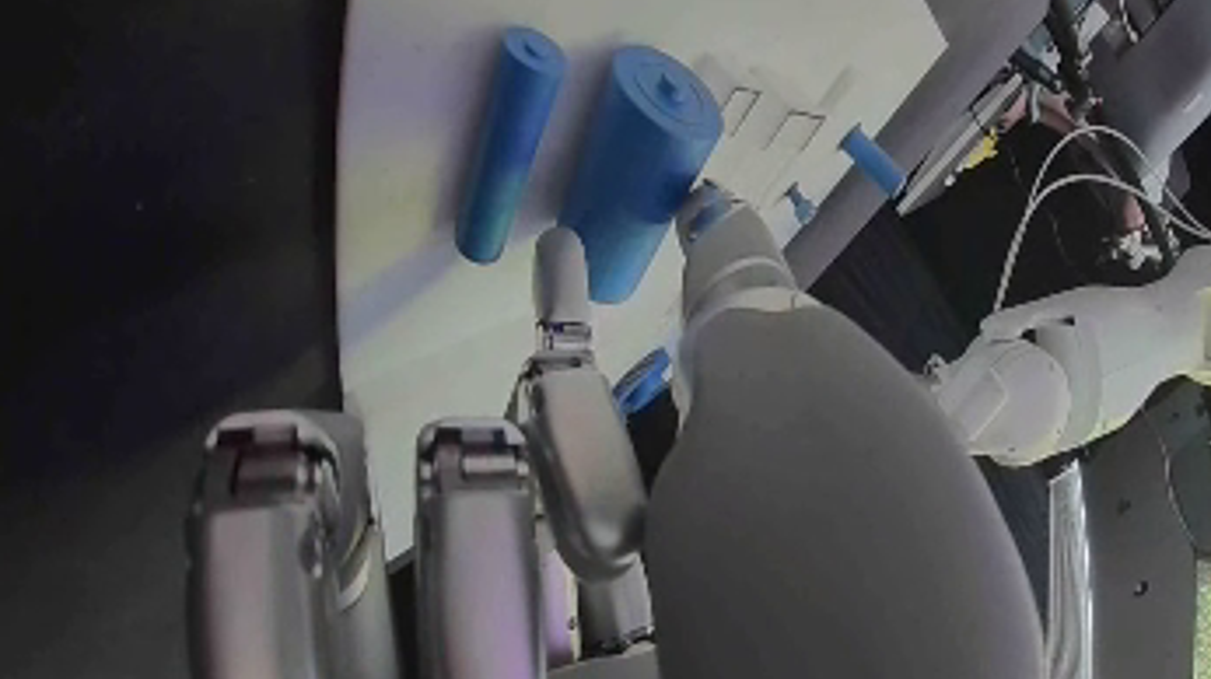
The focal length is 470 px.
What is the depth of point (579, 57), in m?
0.10
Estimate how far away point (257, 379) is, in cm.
10.4
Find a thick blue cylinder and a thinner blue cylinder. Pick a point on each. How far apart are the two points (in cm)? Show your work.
Thick blue cylinder: at (635, 162), depth ~ 11.0 cm
Thinner blue cylinder: at (509, 138), depth ~ 9.2 cm
Gap in the image plane ~ 2.6 cm
Depth gap = 11.0 - 9.2 = 1.8 cm
Distance = sqrt(gap in the image plane**2 + depth gap**2) = sqrt(2.6**2 + 1.8**2) = 3.2 cm
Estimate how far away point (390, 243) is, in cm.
10.8
